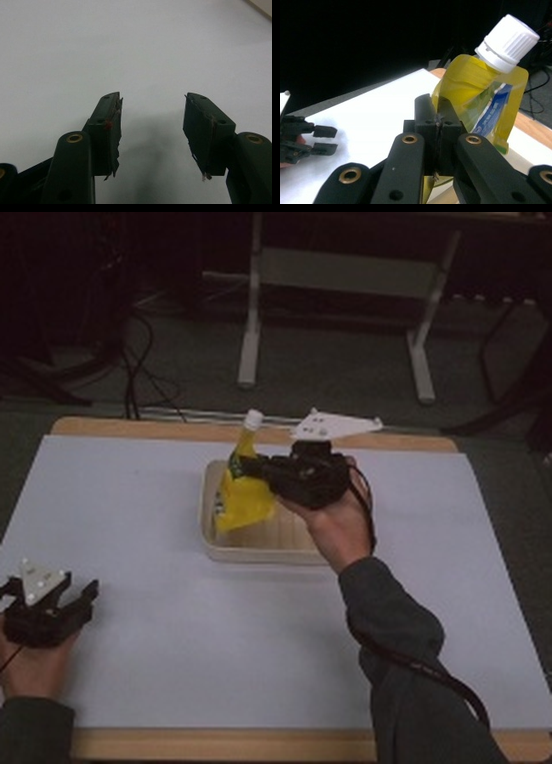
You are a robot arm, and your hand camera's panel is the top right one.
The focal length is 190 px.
Q: The point at (412, 142) is it farther from camera than the point at (406, 90)? Return a boolean.
A: False
Q: is the camera less than 5 centimeters away from the point at (428, 161)
Return a boolean.
A: False
Q: The point at (301, 184) or the point at (384, 121): which one is farther away from the camera?
A: The point at (384, 121)
Q: Identify whichever of the point at (412, 169) and the point at (344, 117) lies farther from the camera.
A: The point at (344, 117)
Q: How far is the point at (412, 142) to the point at (344, 117)? In cm, please.
A: 40.5 centimeters
Q: Estimate the distance that separates the point at (406, 90) and the point at (384, 121). In cm, please.
A: 12.1 centimeters
